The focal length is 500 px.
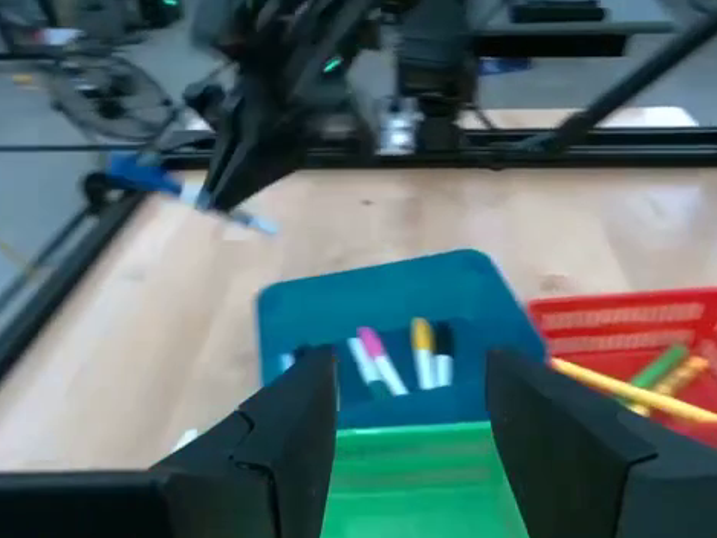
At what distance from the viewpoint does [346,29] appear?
0.36 metres

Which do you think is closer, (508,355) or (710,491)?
(710,491)

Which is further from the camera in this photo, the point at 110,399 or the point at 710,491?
the point at 110,399

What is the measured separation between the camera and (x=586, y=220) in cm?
52.2

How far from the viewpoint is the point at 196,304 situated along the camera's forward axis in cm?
46.5

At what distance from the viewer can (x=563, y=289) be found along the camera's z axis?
17.62 inches

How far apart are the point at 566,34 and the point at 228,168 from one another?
0.72m

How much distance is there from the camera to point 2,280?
1865 millimetres

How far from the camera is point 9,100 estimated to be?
10.822 feet

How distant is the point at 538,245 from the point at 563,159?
16.5 centimetres

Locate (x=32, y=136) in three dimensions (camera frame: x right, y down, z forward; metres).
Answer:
(-1.869, -0.759, 2.830)

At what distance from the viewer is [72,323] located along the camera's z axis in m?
0.46

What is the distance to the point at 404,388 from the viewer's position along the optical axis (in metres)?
0.36

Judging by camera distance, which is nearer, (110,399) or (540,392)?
(540,392)

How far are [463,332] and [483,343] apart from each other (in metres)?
0.02

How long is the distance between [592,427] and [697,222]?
55.0cm

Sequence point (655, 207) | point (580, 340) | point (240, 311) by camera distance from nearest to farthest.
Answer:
1. point (580, 340)
2. point (240, 311)
3. point (655, 207)

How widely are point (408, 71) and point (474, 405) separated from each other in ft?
1.33

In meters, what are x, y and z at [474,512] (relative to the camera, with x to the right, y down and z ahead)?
(0.071, 0.150, 0.300)

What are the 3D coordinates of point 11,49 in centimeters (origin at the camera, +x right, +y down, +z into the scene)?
(-249.6, -157.8, 354.9)

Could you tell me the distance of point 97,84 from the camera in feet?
7.48

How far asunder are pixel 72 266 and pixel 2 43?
4354mm

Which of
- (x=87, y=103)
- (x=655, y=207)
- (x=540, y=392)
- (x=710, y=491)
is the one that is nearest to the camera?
(x=710, y=491)
